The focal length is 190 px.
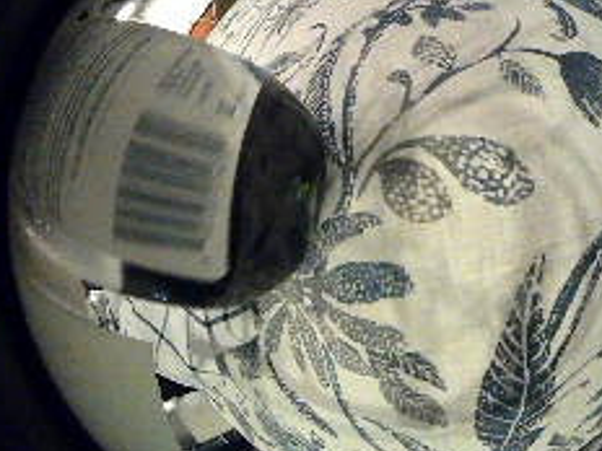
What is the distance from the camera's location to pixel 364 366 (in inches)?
2.59

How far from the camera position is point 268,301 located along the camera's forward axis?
0.343ft

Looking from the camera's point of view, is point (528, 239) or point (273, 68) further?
point (273, 68)

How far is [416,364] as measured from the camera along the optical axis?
0.169 feet

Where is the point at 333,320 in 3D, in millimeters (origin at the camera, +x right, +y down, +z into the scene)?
(11, 39, 75)

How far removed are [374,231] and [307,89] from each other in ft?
0.265

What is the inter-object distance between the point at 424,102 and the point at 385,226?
0.046 metres

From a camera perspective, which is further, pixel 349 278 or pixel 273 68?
pixel 273 68

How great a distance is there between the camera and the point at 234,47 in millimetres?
192

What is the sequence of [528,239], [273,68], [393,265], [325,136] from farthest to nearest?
1. [273,68]
2. [325,136]
3. [393,265]
4. [528,239]

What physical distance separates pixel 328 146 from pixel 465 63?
0.209ft

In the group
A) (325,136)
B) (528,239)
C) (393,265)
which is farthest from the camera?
(325,136)

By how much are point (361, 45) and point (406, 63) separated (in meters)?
0.030

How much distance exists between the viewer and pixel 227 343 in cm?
12.6

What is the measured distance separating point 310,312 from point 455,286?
0.198ft

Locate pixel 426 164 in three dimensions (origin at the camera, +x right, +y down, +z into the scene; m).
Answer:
(0.038, -0.019, 0.050)

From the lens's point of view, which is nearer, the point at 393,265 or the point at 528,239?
the point at 528,239

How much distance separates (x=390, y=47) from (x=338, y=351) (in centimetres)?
13.2

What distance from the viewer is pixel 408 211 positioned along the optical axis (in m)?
0.055

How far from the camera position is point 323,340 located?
0.080 m

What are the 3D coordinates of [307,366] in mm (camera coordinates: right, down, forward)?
(-1, 70, 87)

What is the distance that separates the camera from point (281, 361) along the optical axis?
0.101m

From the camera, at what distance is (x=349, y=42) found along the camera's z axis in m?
0.072
